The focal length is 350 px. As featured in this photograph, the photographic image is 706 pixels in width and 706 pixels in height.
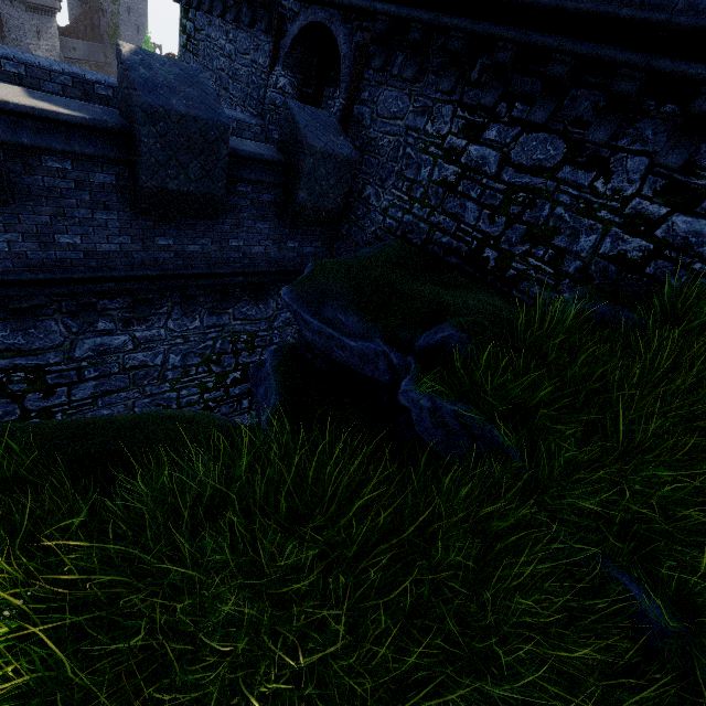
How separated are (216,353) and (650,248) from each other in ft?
32.6

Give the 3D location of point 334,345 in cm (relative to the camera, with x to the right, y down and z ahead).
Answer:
(-28, -11, 542)

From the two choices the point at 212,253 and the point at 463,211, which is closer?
the point at 463,211

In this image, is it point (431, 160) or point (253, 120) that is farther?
point (253, 120)

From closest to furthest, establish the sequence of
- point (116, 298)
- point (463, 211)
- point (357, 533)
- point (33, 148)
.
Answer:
point (357, 533)
point (33, 148)
point (463, 211)
point (116, 298)

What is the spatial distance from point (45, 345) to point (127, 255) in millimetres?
2732

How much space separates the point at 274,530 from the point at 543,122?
683cm

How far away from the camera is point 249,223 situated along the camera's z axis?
7.85 metres

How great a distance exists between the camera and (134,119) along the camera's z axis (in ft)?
17.7

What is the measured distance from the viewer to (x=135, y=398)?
953 centimetres

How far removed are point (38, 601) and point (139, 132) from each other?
19.4 feet

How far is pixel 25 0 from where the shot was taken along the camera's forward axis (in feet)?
153

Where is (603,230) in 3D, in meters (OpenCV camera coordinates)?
(3.87, -1.89, 5.44)

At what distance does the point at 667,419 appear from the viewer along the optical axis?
3.14m

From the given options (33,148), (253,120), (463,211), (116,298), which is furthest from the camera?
(253,120)

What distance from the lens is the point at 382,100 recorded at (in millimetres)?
7883

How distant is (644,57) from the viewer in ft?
14.7

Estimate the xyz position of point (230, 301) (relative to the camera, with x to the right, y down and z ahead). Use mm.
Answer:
(-3228, -1346, 9266)

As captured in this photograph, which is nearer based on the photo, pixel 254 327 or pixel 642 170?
pixel 642 170

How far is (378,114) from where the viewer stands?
801 centimetres

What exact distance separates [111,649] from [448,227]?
7.59 m

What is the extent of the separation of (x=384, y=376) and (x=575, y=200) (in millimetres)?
4223

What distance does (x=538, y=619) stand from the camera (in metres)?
2.46
